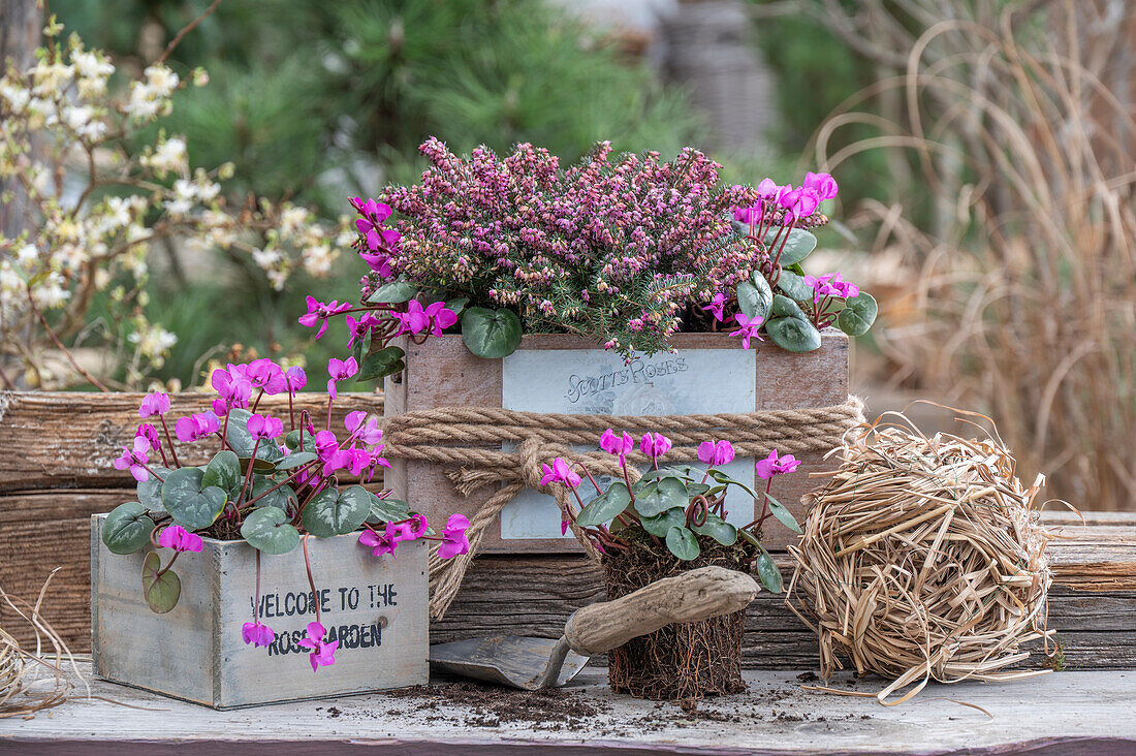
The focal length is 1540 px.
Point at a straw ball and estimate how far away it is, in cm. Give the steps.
Pixel: (921, 560)
Edges: (866, 428), (974, 678)
Span in pixels = √((974 − 866)² + (678 − 428)²) = 272 px
Physical span ≈ 20.5 cm
Distance = focal length × physical span ÷ span in pixels = 1540 × 20.5 ÷ 272 = 116.1 cm
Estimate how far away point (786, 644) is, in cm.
126.7
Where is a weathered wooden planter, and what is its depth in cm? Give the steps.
Pixel: (612, 394)
Edges: (387, 414), (848, 383)
Span in pixels = √((848 − 387)² + (414 − 383)²) = 462 px
Physical span ≈ 36.7 cm
Distance = focal length × physical span ÷ span in pixels = 1540 × 36.7 ÷ 462 = 122.3 cm
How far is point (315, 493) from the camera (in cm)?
114.1
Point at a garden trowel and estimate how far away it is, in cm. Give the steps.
Pixel: (595, 630)
Edges: (434, 668), (754, 583)
Span in pixels = √((754 − 434)² + (668 − 583)²) = 331 px
Physical span ≈ 23.5 cm
Distance = focal length × physical span ÷ span in pixels = 1540 × 23.5 ÷ 331 = 109.3 cm
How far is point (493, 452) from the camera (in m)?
1.203
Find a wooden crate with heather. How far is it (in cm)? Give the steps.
Pixel: (600, 343)
Edges: (300, 320), (845, 371)
Span in pixels = √((845 − 300)² + (371 − 320)²) = 547 px
Physical span ≈ 43.1 cm
Distance = focal length × physical span ÷ span in pixels = 1540 × 43.1 ÷ 547 = 121.3 cm
